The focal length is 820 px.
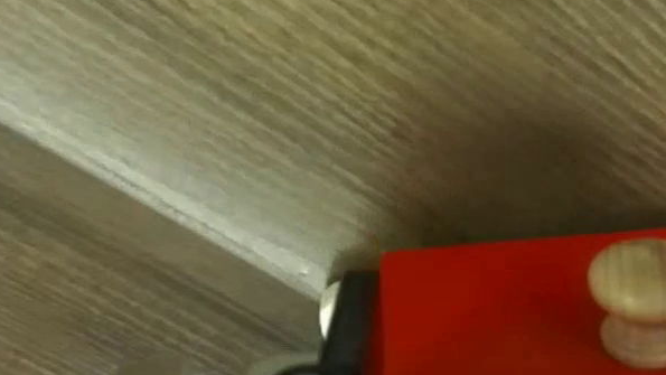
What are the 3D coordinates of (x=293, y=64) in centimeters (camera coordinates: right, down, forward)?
(-0.9, -3.1, 21.0)

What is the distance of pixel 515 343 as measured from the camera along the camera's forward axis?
16.8 centimetres

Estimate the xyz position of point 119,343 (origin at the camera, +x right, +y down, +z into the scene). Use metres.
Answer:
(-0.062, 0.047, 0.258)

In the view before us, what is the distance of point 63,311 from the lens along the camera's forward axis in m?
0.255

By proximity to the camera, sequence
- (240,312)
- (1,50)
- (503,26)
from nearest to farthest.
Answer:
1. (503,26)
2. (1,50)
3. (240,312)

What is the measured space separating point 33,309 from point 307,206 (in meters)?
0.089

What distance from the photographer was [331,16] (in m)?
0.203

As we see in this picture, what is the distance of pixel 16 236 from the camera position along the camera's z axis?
24.4 cm

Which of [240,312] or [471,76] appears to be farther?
[240,312]

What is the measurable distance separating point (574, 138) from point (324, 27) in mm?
70

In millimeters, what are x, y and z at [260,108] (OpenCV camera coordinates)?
(-18, -20, 216)

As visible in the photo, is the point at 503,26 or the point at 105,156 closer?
the point at 503,26

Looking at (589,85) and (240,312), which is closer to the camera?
(589,85)

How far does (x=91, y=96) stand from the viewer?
8.71 inches

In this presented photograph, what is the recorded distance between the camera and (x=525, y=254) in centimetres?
19.6

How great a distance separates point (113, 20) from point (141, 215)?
54 millimetres

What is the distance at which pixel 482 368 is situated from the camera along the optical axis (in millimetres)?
163

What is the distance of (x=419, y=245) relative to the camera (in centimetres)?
23.0

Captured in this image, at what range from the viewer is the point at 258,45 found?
20.9 cm

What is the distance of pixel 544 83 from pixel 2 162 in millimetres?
143

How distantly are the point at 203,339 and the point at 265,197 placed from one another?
54mm

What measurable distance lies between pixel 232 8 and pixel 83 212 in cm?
7.3

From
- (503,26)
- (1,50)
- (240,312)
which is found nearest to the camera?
(503,26)
